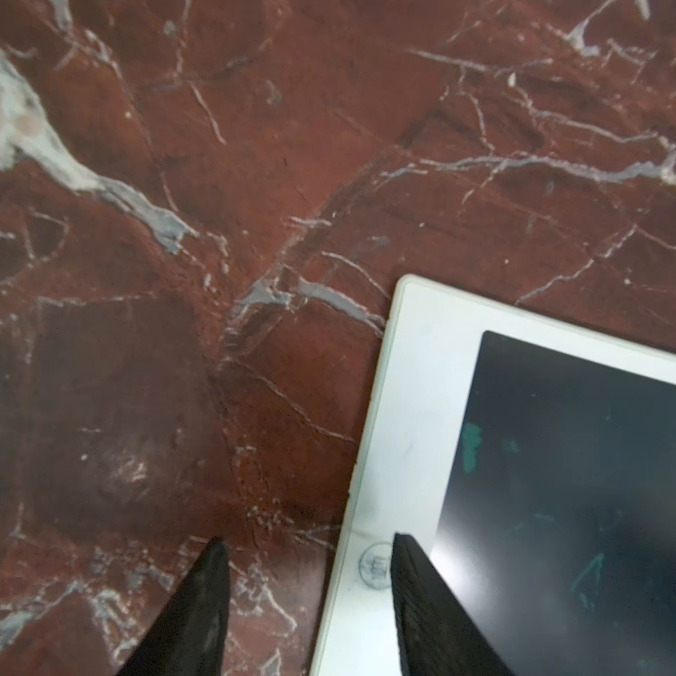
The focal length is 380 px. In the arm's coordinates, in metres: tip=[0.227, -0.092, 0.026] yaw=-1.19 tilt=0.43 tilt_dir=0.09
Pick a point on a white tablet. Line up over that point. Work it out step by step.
White tablet: at (617, 487)
Where the gripper would land: (302, 515)
Offset right in the picture: about 0.098 m
Offset up in the picture: about 0.005 m
Picture right, in the arm's axes = (cos(yaw), sin(yaw)) = (cos(-1.19), sin(-1.19)) = (0.372, -0.928)
Picture up, in the arm's axes = (-sin(yaw), cos(yaw)) = (0.928, 0.372)
Move = offset right * picture right + offset up * picture up = 0.098 * (0.372, -0.928) + 0.005 * (0.928, 0.372) = (0.041, -0.089) m
Target = tip + move = (0.227, -0.092) + (0.041, -0.089) = (0.268, -0.181) m
Length of the move = sqrt(0.041^2 + (-0.089)^2) = 0.098 m
Lined up already (within 0.02 m)? 0.098 >= 0.02, so no
